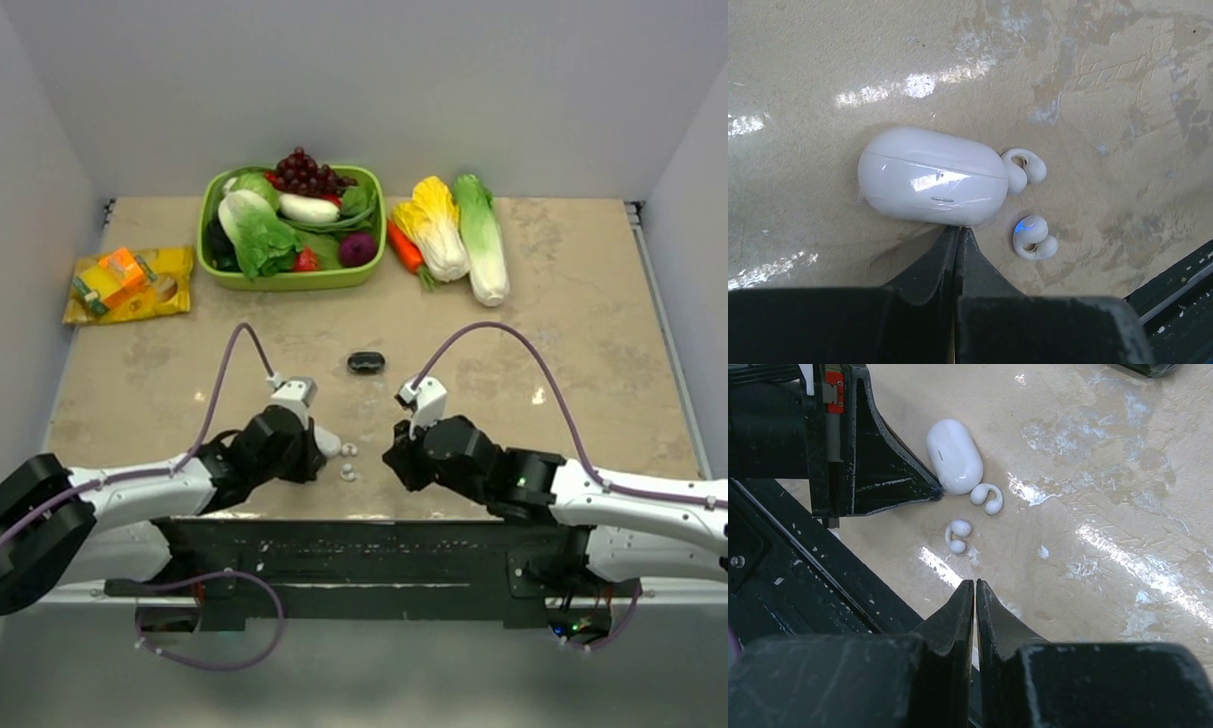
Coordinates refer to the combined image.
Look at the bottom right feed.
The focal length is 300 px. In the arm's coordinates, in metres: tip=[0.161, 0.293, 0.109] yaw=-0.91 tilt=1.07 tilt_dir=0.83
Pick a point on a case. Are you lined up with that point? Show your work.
Case: pixel (954, 466)
Spot straight below the gripper: (1010, 592)
Offset right in the picture ~ -0.039 m
Offset up in the picture ~ 0.100 m
Picture right, in the arm's axes = (cos(yaw), sin(yaw)) = (cos(-0.91), sin(-0.91)) = (0.614, -0.790)
Picture up, in the arm's axes = (-sin(yaw), cos(yaw)) = (0.790, 0.614)
Move = offset right * picture right + offset up * picture up = -0.039 * (0.614, -0.790) + 0.100 * (0.790, 0.614) = (0.055, 0.092) m
Goal = tip + move = (0.161, 0.293) + (0.055, 0.092) = (0.216, 0.385) m
Distance to move = sqrt(0.055**2 + 0.092**2) = 0.107 m
Lined up (within 0.02 m)? 0.107 >= 0.02, so no
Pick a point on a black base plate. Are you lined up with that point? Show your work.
Black base plate: pixel (797, 591)
Spot straight below the gripper: (1010, 592)
Offset right in the picture ~ -0.215 m
Offset up in the picture ~ 0.001 m
Picture right, in the arm's axes = (cos(yaw), sin(yaw)) = (cos(-0.91), sin(-0.91)) = (0.614, -0.790)
Picture up, in the arm's axes = (-sin(yaw), cos(yaw)) = (0.790, 0.614)
Move = offset right * picture right + offset up * picture up = -0.215 * (0.614, -0.790) + 0.001 * (0.790, 0.614) = (-0.131, 0.170) m
Goal = tip + move = (0.161, 0.293) + (-0.131, 0.170) = (0.030, 0.463) m
Distance to move = sqrt((-0.131)**2 + 0.170**2) = 0.215 m
Lined up (within 0.02 m)? 0.215 >= 0.02, so no
